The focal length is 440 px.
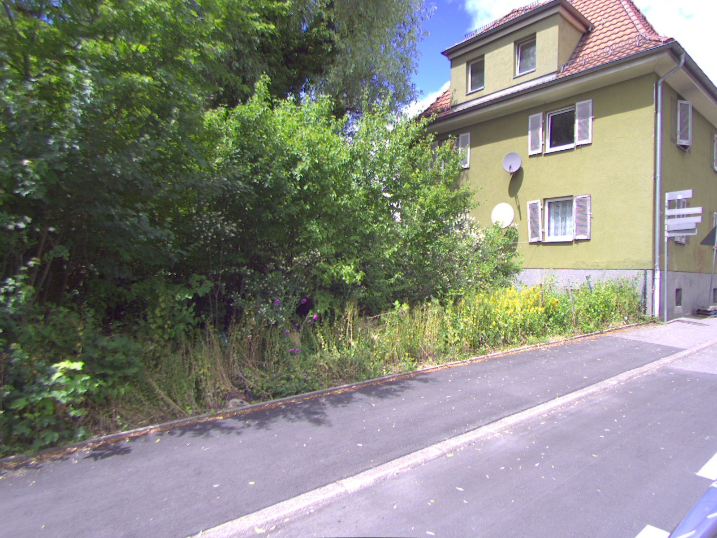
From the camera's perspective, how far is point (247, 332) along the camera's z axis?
609 cm

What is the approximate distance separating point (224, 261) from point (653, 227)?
441 inches

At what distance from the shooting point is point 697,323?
11430mm

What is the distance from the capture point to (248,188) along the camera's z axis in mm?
5612

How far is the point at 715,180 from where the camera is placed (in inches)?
604

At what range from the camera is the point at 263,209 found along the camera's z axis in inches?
238

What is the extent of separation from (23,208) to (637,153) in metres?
13.5

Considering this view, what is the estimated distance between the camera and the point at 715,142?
15.2 metres

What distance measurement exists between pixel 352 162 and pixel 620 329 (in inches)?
300

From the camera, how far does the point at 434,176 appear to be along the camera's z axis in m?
7.38

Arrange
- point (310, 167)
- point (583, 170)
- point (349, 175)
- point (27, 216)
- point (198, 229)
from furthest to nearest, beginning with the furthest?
point (583, 170)
point (349, 175)
point (310, 167)
point (198, 229)
point (27, 216)

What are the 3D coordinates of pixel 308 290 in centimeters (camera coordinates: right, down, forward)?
(-80, 33, 718)

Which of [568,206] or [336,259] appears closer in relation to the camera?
[336,259]

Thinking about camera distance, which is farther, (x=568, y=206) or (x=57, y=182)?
(x=568, y=206)

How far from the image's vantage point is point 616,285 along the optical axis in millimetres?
11422

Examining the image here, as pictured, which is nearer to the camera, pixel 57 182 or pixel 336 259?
pixel 57 182

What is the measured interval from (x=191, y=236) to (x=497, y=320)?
17.6 ft

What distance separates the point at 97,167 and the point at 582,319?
30.5 ft

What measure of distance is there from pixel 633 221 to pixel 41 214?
1316cm

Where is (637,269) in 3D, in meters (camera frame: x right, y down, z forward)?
(7.62, 0.01, 11.99)

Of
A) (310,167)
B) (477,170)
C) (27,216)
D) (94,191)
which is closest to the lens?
(27,216)

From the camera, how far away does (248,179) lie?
5.79 m

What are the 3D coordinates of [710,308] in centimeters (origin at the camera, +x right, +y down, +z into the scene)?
(1102, 119, 1369)
